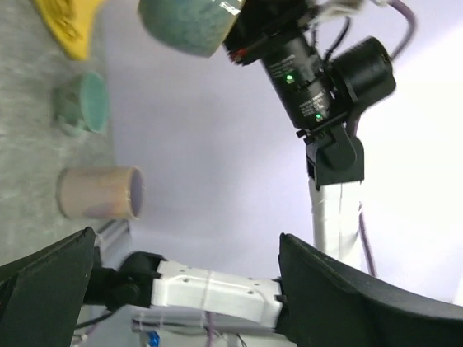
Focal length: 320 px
If the gripper were lined up over the large teal mug located at x=193, y=26 but meant to reach the small teal mug located at x=81, y=102, which way should it shift in the image, right or left?
left

Is it accurate to tell a viewer of this photo that the small teal mug located at x=81, y=102 sits on the right side of the large teal mug located at x=193, y=26?
no

Applying a synthetic depth-of-field filter focused right near the lens, which would lose more detail, the large teal mug located at x=193, y=26 or the small teal mug located at x=81, y=102?
the small teal mug

Consider two claims. First: the small teal mug located at x=81, y=102 is farther from the lens than the large teal mug located at x=193, y=26. Second: the large teal mug located at x=193, y=26 is farther from the lens than the small teal mug located at x=81, y=102. Which one is wrong, the second claim or the first claim?
the second claim

